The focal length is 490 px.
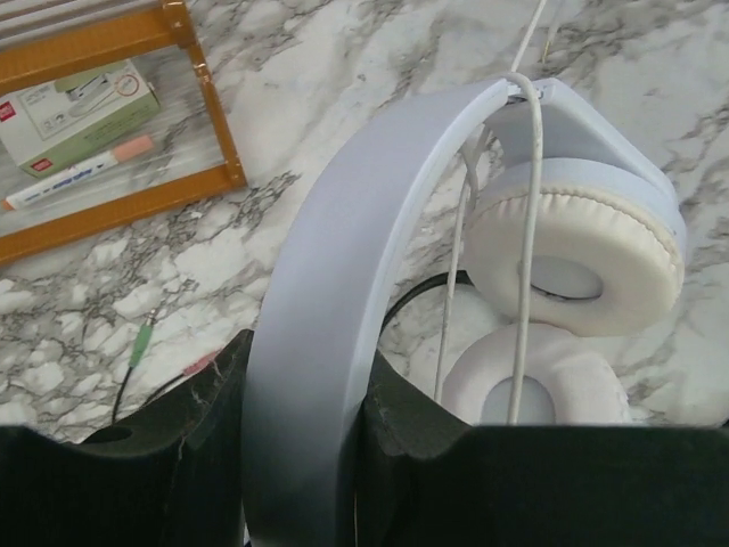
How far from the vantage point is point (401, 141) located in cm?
11.3

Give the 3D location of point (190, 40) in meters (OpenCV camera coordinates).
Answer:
(-0.094, -0.125, 0.259)

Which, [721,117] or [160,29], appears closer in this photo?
[160,29]

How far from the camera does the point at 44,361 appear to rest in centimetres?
36.9

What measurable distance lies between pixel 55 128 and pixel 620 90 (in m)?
0.472

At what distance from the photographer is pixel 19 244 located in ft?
1.171

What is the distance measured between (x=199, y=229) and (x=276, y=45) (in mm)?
175

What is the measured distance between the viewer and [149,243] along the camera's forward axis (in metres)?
0.391

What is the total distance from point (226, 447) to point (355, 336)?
30 mm

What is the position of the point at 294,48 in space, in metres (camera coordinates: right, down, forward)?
(-0.062, -0.196, 0.427)

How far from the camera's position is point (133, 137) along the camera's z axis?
378mm

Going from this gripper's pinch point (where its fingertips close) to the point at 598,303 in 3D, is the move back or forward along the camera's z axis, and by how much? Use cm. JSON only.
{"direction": "forward", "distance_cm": 5.1}

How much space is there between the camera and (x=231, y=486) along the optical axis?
3.44 inches

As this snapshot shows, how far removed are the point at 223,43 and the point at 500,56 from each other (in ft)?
0.803

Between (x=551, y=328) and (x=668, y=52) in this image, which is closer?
(x=551, y=328)

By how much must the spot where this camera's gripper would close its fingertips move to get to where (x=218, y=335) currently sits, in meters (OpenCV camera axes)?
(-0.100, 0.029, 0.241)

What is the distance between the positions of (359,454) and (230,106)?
0.395 m

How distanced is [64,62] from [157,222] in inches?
6.56

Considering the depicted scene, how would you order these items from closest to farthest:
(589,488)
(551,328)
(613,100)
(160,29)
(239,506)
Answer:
1. (589,488)
2. (239,506)
3. (551,328)
4. (160,29)
5. (613,100)

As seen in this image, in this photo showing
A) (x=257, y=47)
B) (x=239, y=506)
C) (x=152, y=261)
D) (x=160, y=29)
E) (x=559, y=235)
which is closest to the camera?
(x=239, y=506)

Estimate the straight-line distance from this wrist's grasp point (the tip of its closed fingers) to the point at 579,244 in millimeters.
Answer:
101

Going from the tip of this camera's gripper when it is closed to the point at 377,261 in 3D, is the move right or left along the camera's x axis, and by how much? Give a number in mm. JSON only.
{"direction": "right", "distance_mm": 20}

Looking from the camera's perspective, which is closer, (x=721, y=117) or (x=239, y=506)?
(x=239, y=506)

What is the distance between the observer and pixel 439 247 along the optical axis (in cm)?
42.0

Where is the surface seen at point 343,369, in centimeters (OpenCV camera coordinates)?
(-0.4, 1.8, 9.3)

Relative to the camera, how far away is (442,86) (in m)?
0.439

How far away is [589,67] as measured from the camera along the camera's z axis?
1.504ft
